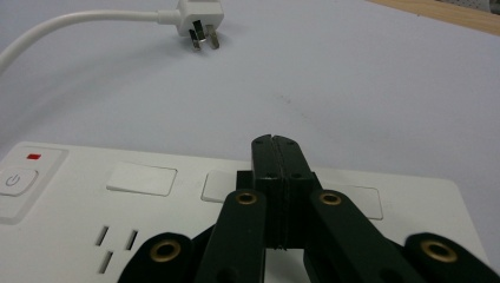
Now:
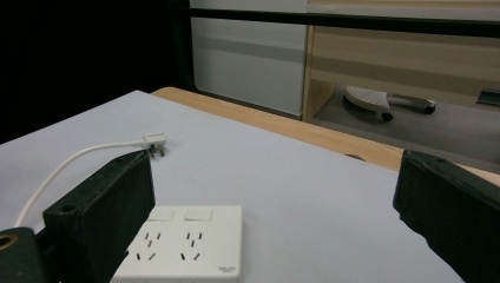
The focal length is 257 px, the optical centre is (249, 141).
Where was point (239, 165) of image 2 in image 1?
[377, 75]
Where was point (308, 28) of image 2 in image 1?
out of view
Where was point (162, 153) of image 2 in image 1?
[215, 43]
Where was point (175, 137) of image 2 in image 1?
[234, 16]
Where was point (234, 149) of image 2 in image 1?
[353, 43]
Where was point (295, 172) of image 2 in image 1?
out of view
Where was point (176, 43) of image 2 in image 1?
out of view
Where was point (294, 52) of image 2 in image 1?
out of view
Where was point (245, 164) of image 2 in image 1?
[388, 74]
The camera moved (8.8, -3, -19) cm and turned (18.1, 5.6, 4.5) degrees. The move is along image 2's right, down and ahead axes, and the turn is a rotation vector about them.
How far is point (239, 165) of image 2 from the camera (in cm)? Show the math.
In image 1: (377, 75)
Lens distortion: small
With the camera's turn undone = (377, 75) rotated by (-18.1, -5.6, -4.5) degrees = (341, 150)
Parallax in x = 341 - 239 = 102 px
Pixels from centre = 341 - 249 = 92 px
Depth = (focal length · move right - pixels from centre · move ahead) / parallax = (257 · 8.8 - 92 · (-19)) / 102 = (2261.6 - (-1748)) / 102 = 4009.6 / 102 = 39.3 cm
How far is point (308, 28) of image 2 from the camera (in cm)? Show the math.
In image 1: out of view, so can't triangulate
Estimated depth ≈ 138.4 cm
